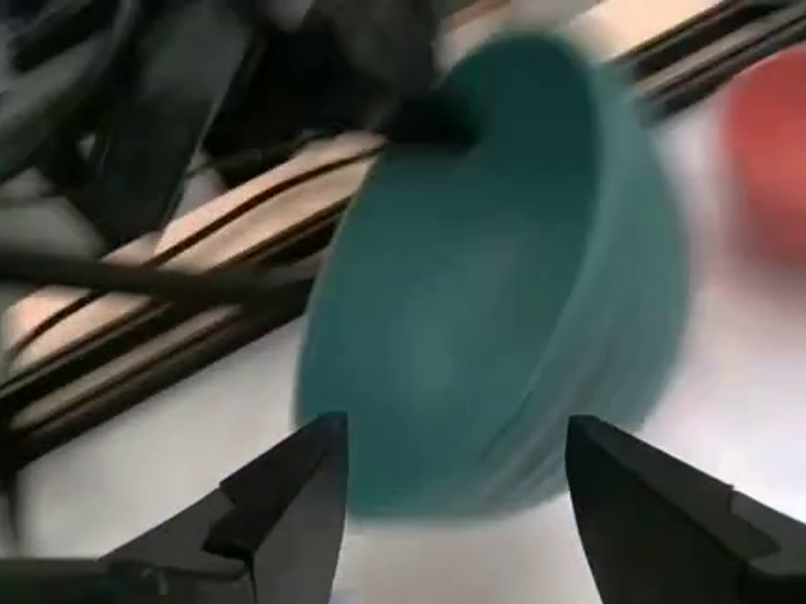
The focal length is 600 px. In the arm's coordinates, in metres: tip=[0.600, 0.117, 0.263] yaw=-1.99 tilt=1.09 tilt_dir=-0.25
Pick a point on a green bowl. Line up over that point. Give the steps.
Green bowl: at (489, 300)
Where the gripper would land: below the image
Gap right in the image ≈ 0.001 m
Gap up in the image ≈ 0.119 m
Image right, in the arm's axes = (cos(yaw), sin(yaw)) = (cos(-1.99), sin(-1.99)) = (-0.407, -0.913)
Image up, in the arm's axes = (-sin(yaw), cos(yaw)) = (0.913, -0.407)
Move = gap right * image right + gap up * image up = 0.001 * (-0.407, -0.913) + 0.119 * (0.913, -0.407) = (0.108, -0.049) m
New position = tip + move = (0.600, 0.117) + (0.108, -0.049) = (0.708, 0.068) m
Distance to move = sqrt(0.108^2 + (-0.049)^2) = 0.119 m
Already lined up (within 0.02 m)? 0.119 >= 0.02, so no
